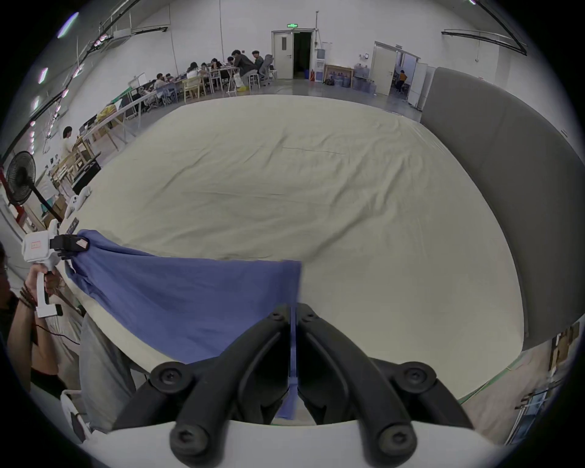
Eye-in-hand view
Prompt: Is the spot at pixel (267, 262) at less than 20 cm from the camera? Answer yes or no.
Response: no

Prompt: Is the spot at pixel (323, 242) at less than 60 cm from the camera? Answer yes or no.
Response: yes

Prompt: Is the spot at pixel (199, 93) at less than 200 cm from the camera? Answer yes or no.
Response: no

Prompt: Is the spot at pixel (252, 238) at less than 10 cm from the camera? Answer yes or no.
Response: no

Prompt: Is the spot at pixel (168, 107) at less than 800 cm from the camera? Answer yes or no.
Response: yes

